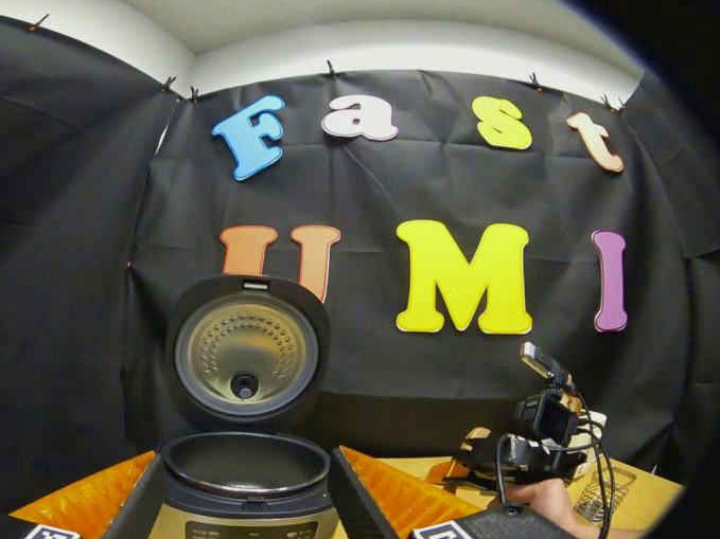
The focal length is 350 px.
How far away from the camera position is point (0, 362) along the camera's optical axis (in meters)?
0.391

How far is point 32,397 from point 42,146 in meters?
0.756

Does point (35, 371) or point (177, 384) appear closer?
point (177, 384)

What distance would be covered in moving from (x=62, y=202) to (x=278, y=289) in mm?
718

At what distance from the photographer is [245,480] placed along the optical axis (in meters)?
0.345

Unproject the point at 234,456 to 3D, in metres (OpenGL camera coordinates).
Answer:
(-0.149, -0.280, -0.354)

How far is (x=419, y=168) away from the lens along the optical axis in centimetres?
86.3

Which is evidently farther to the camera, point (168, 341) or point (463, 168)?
point (463, 168)

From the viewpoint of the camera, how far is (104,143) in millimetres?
731

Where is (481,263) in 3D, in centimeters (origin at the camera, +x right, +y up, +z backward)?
(29.3, 2.5, -76.6)

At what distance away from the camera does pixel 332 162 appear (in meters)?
0.911

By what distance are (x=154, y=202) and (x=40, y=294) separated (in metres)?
0.469

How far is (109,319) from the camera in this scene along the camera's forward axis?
0.697 m

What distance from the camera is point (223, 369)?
40.8 centimetres

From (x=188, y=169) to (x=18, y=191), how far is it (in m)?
0.540

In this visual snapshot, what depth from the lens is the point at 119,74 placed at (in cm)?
74.5

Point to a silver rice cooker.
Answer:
(246, 507)

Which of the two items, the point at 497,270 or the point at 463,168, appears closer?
the point at 497,270
